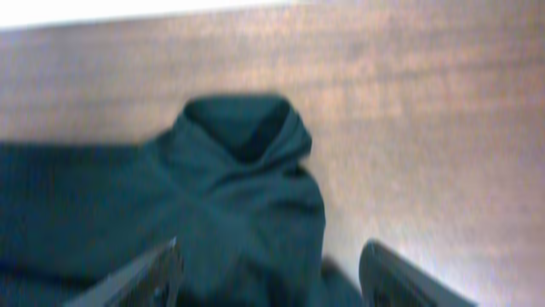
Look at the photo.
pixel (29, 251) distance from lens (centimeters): 29.1
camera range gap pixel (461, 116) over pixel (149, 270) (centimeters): 21.6
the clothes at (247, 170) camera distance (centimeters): 27.7
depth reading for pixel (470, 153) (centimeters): 27.9
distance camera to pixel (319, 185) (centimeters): 28.4
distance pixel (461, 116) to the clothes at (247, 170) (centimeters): 23.0
